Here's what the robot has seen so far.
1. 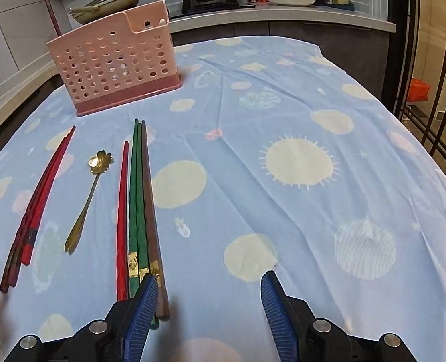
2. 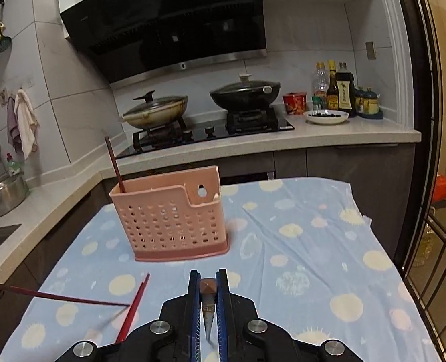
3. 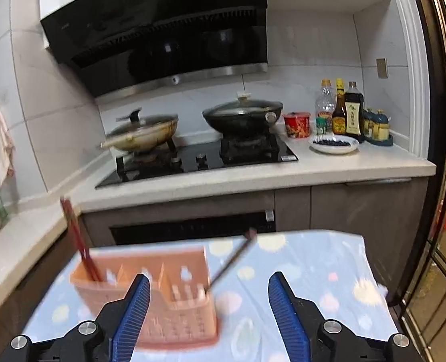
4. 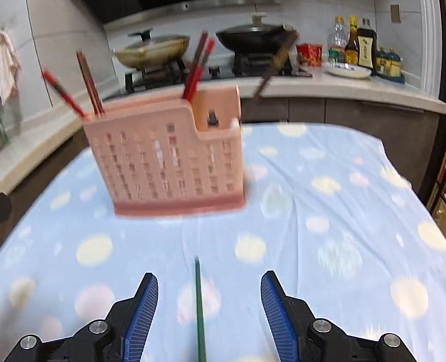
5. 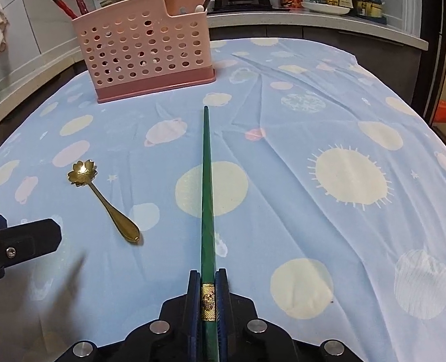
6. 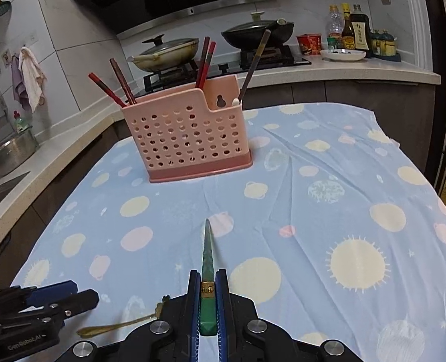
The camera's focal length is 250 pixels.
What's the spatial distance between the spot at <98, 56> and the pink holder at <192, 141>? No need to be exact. Somewhere around 1.04 m.
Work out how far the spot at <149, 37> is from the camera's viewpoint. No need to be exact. Close to 1.21 m.
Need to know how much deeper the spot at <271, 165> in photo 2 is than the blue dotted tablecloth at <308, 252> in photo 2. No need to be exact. Just about 0.49 m.
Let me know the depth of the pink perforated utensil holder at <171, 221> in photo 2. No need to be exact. Maybe 0.40 m.
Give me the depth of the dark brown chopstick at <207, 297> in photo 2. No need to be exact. About 0.10 m from the camera.
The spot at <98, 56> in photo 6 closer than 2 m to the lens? Yes.
